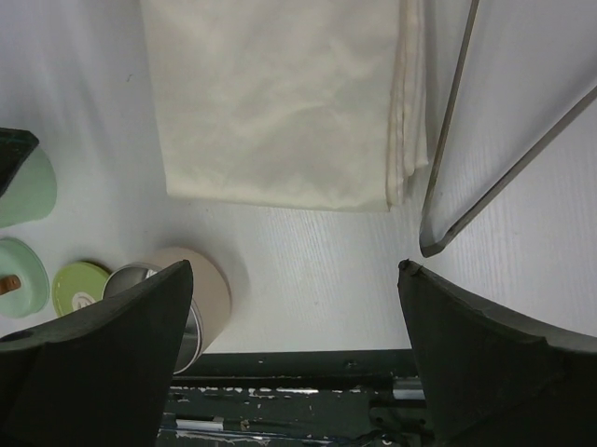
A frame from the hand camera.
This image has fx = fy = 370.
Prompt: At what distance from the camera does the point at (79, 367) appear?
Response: Somewhere near 7 centimetres.

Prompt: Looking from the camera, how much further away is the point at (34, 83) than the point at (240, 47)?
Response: It's 10 centimetres deeper.

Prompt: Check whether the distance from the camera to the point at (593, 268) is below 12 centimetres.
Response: No.

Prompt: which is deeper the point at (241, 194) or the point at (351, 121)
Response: It's the point at (241, 194).

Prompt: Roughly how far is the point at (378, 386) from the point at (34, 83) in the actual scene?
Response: Around 49 centimetres.

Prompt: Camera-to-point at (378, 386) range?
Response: Close to 36 centimetres.

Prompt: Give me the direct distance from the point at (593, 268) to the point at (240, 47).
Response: My estimate is 32 centimetres.

